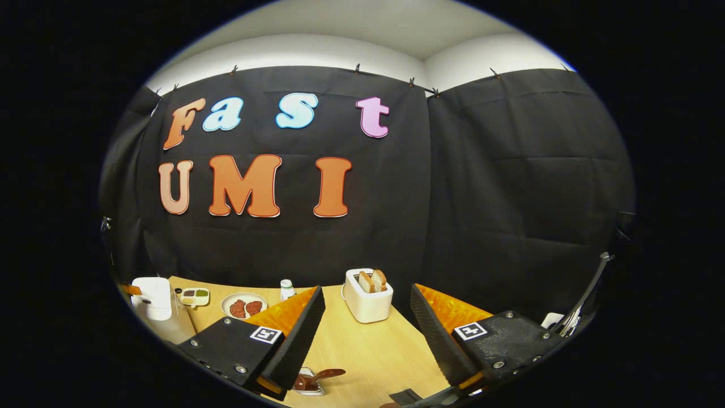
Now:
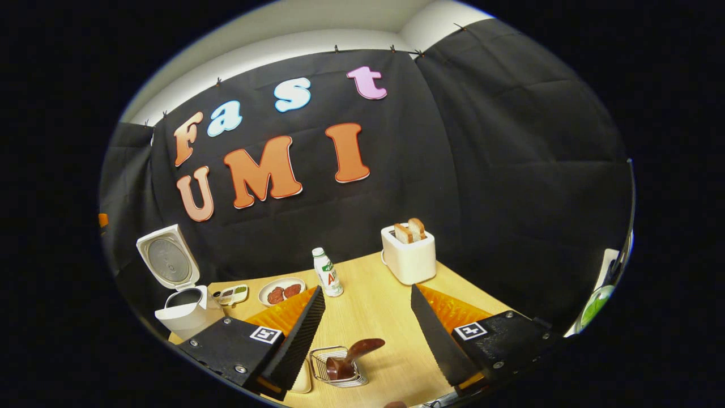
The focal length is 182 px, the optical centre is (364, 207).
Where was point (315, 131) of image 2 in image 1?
[306, 158]
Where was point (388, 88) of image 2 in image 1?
[391, 128]
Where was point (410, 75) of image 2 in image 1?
[417, 116]
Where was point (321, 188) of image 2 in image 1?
[297, 217]
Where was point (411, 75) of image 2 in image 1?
[418, 116]
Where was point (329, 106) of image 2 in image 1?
[328, 134]
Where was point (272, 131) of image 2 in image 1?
[265, 145]
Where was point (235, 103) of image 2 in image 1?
[239, 102]
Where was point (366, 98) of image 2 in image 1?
[365, 134]
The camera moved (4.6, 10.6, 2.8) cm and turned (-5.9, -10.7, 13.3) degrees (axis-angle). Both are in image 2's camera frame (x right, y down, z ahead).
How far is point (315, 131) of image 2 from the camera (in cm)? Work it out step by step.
In image 1: (306, 158)
Lens distortion: too large to triangulate
Estimated depth ≈ 69.6 cm
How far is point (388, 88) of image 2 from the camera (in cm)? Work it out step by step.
In image 1: (391, 128)
Lens distortion: too large to triangulate
Estimated depth ≈ 71.6 cm
